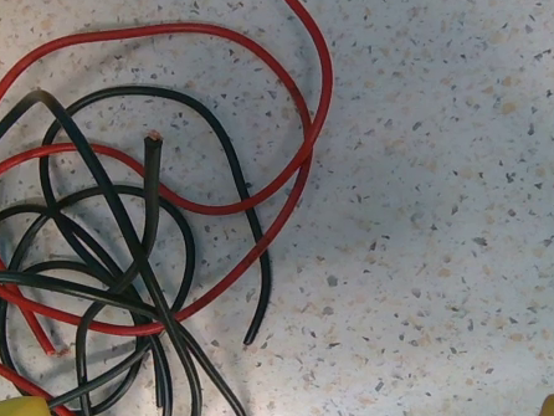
Give me the range from the camera to the spot at pixel (165, 324). I need it in millimetres.
134mm

How far is the spot at pixel (165, 324) from the spot at pixel (414, 85)? I need it in millimetres.
111mm

Give me the depth of the spot at pixel (349, 25). I need it in millimetres.
170mm

Depth comparison between the spot at pixel (368, 379) and the spot at pixel (14, 1): which is farther?
the spot at pixel (14, 1)

Estimate how far from the lens the spot at pixel (414, 85) is. I need it in millimetres.
165mm

Based on this photo, what's the distance between the spot at pixel (14, 1) and the spot at pixel (368, 379)? I need it in millimetres.
191mm

